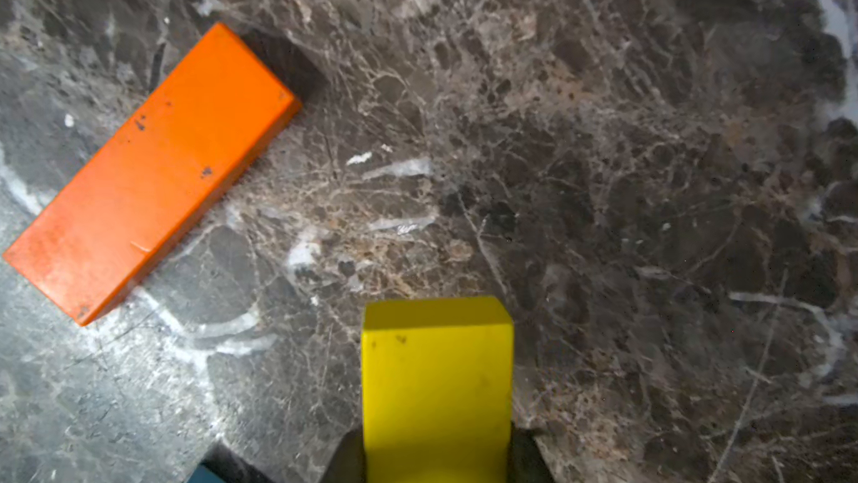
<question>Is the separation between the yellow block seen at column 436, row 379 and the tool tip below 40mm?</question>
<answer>yes</answer>
